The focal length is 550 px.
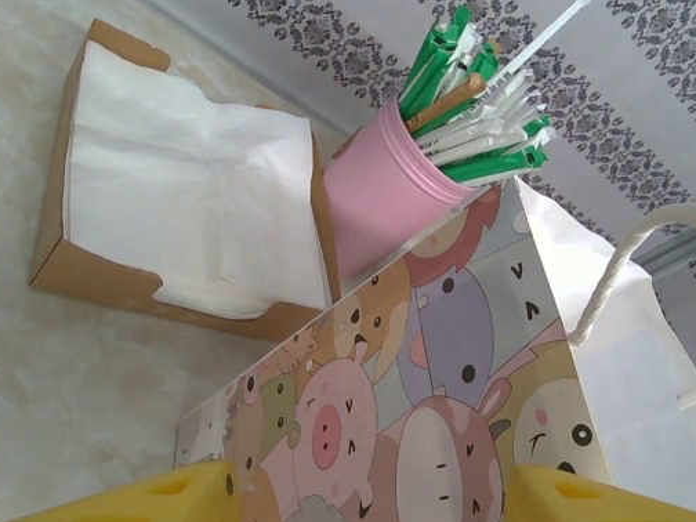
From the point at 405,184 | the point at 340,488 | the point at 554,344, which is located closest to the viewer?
the point at 554,344

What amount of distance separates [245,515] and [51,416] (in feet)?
0.434

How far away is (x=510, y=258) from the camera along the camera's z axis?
0.176m

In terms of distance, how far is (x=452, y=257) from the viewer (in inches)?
7.86

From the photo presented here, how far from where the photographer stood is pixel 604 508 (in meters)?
0.070

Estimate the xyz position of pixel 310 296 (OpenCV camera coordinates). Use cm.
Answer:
(-2.9, 2.7, 41.6)

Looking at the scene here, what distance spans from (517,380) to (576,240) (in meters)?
0.092

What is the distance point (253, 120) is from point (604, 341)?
1.142ft

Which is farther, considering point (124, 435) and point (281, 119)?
point (281, 119)

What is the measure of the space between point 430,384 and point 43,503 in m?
0.225

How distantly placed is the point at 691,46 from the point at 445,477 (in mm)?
700

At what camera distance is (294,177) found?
1.567ft

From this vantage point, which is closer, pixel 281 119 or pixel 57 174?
pixel 57 174

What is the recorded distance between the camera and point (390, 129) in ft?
1.459

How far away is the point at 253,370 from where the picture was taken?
0.297 meters

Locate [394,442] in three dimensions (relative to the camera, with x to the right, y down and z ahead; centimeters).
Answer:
(1.6, 6.4, 18.8)

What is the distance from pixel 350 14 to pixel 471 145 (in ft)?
0.953

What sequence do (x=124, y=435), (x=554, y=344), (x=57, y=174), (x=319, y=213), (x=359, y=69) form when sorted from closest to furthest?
1. (x=554, y=344)
2. (x=124, y=435)
3. (x=57, y=174)
4. (x=319, y=213)
5. (x=359, y=69)

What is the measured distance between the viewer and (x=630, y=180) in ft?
2.653

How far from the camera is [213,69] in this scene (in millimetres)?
579

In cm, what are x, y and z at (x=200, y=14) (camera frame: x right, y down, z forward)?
(-15.9, -26.7, 60.7)

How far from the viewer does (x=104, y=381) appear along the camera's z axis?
33.3cm
